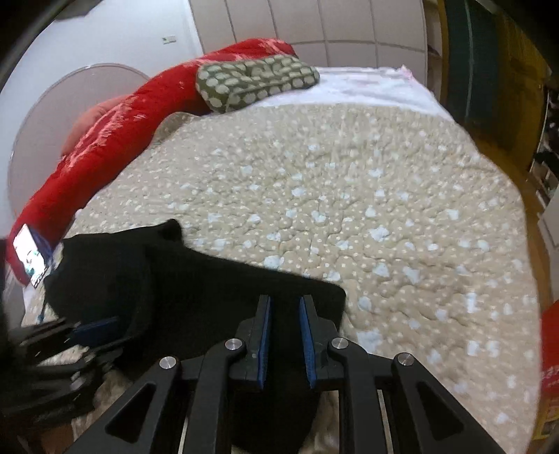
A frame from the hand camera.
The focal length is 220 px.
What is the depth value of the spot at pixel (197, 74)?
47.1 cm

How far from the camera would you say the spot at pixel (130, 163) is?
44.3 cm

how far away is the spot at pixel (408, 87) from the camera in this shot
54.7 cm

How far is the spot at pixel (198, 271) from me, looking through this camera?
16.0 cm

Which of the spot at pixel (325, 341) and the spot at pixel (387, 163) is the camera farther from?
the spot at pixel (387, 163)

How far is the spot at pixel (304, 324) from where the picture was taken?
9.7 cm

